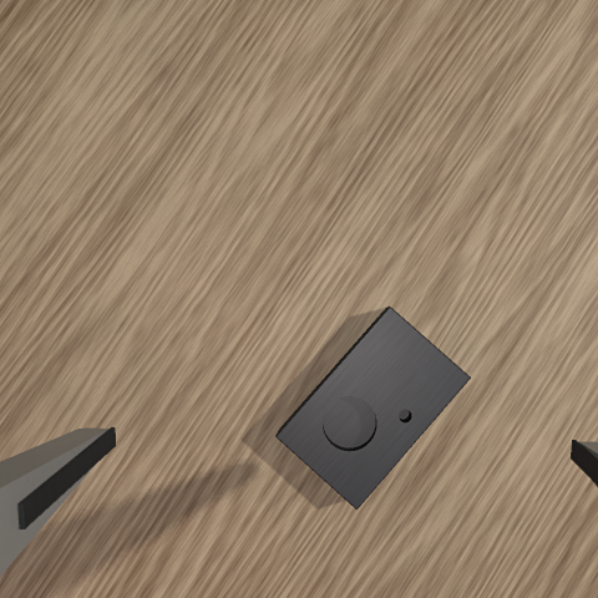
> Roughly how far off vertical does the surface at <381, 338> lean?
90°
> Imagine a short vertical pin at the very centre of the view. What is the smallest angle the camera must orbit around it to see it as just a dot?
5°
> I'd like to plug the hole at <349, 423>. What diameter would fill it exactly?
0.02 meters
